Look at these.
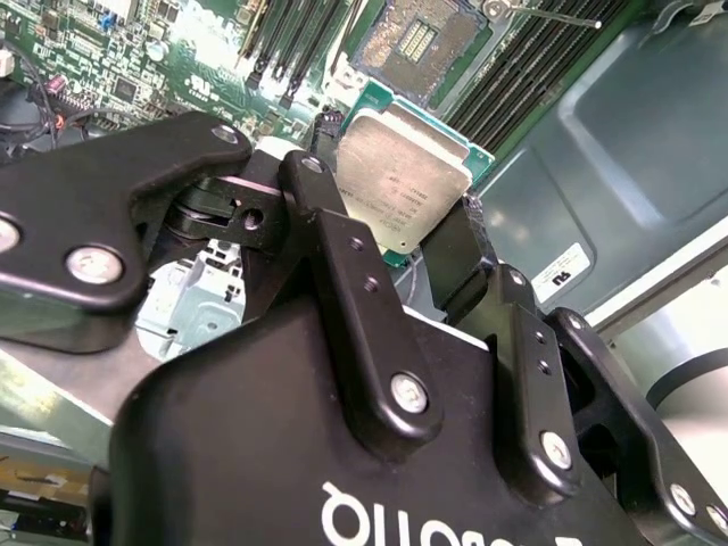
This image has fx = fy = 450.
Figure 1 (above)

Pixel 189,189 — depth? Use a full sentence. From where the picture was taken, pixel 189,189 is about 10.0 centimeters away.
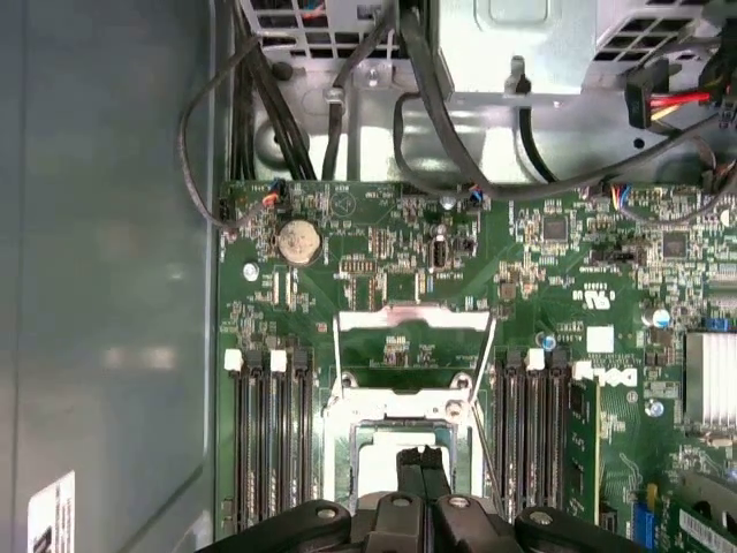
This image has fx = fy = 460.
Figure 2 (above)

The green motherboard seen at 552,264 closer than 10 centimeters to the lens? nope
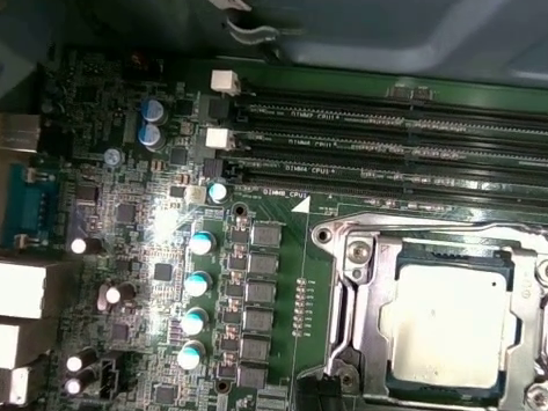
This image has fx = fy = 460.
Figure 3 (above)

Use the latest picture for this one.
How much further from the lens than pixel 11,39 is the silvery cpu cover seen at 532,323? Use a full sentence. The difference in camera distance, the silvery cpu cover seen at 532,323 minus pixel 11,39, is 4.7 centimeters.
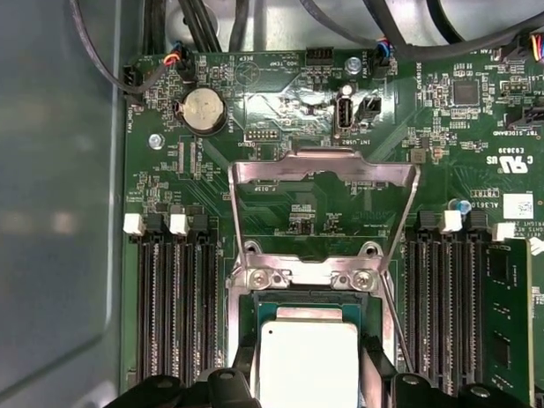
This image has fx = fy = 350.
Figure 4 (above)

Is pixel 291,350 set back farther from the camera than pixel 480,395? yep
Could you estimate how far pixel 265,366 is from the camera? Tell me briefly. Pixel 265,366 lies at roughly 14.6 centimeters from the camera.
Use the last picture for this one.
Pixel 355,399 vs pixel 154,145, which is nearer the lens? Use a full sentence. Out of pixel 355,399 and pixel 154,145, closest to the camera is pixel 355,399.
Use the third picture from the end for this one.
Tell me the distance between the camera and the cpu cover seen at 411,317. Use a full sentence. The range from the camera to the cpu cover seen at 411,317 is 21.8 centimeters.
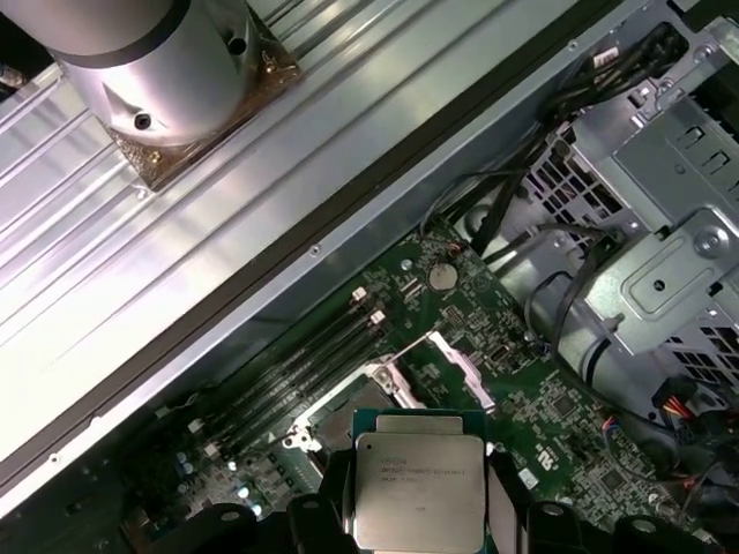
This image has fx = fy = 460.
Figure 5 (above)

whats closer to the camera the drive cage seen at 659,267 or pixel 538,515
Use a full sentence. Of pixel 538,515 and the drive cage seen at 659,267, the one nearer the lens is pixel 538,515.
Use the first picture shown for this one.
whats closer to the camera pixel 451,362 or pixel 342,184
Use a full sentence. When pixel 451,362 and pixel 342,184 are compared by distance to the camera, the closer is pixel 451,362.
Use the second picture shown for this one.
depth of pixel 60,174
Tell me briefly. The scene depth at pixel 60,174 is 10.7 centimeters.
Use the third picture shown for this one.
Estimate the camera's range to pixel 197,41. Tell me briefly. Measured from the camera, pixel 197,41 is 16.5 centimeters away.
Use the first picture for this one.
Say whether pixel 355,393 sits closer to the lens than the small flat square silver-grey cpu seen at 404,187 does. yep
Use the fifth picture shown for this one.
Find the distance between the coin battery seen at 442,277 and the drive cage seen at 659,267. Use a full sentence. Between the coin battery seen at 442,277 and the drive cage seen at 659,267, the distance is 13.2 centimeters.
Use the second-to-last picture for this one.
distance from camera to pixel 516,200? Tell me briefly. The scene depth at pixel 516,200 is 15.8 centimeters.
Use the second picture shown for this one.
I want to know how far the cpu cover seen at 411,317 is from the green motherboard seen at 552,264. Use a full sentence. The segment joining the cpu cover seen at 411,317 and the green motherboard seen at 552,264 has a length of 7.2 centimeters.
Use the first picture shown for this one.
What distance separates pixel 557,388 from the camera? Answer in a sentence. The distance between the camera and pixel 557,388 comes out to 8.9 centimeters.
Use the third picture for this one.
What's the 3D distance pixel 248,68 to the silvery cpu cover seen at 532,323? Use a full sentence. A string stretched from pixel 248,68 to the silvery cpu cover seen at 532,323 would measure 13.9 centimeters.
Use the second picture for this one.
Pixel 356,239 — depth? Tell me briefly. The z-distance from the camera to pixel 356,239 is 22.0 centimeters.
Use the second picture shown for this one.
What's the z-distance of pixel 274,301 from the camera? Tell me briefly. The distance between the lens and pixel 274,301 is 22.0 centimeters.
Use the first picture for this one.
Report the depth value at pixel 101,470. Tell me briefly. Looking through the camera, pixel 101,470 is about 6.2 centimeters away.
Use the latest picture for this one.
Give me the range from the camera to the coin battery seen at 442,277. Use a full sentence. In camera coordinates, the coin battery seen at 442,277 has a depth of 32.6 centimeters.
